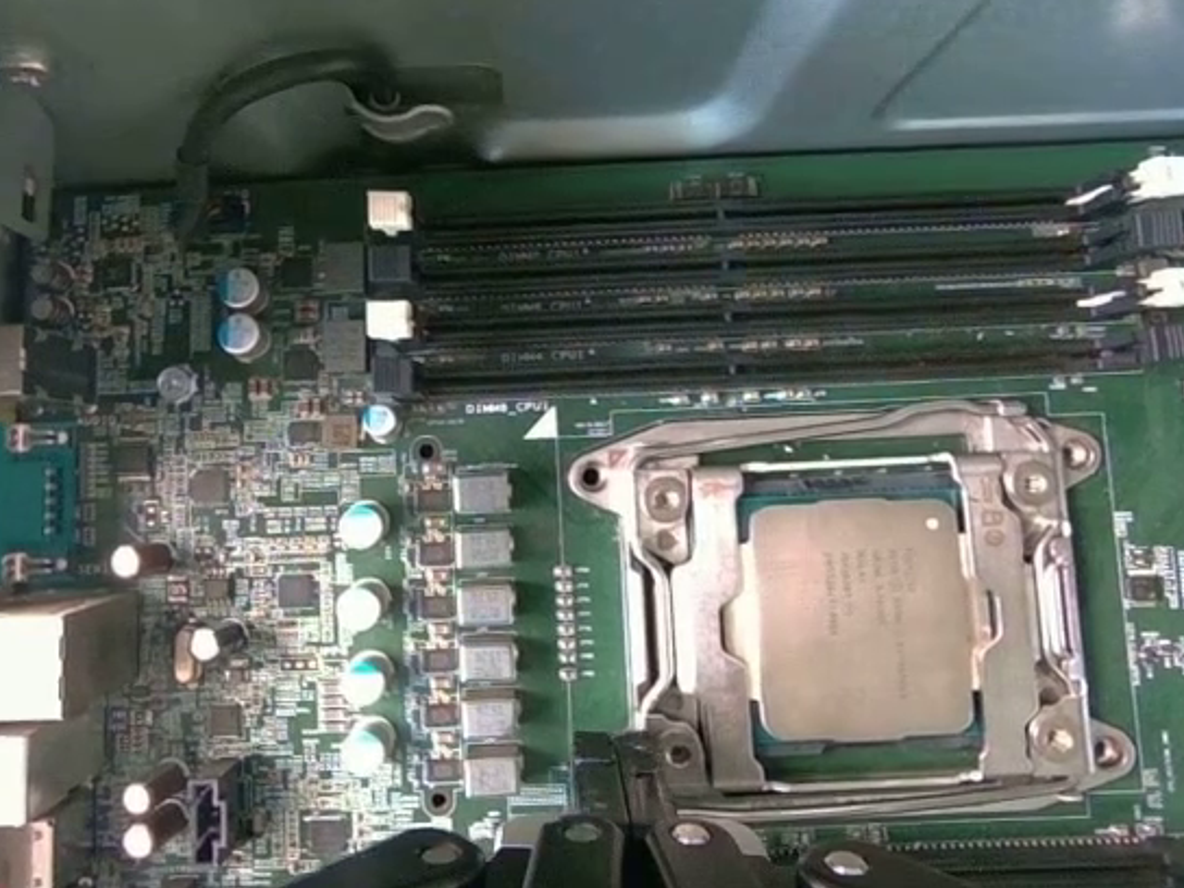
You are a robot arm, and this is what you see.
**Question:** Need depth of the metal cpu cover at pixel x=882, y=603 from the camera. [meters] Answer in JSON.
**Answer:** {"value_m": 0.157}

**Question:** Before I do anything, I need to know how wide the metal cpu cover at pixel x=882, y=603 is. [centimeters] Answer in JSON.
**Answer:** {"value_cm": 8.2}

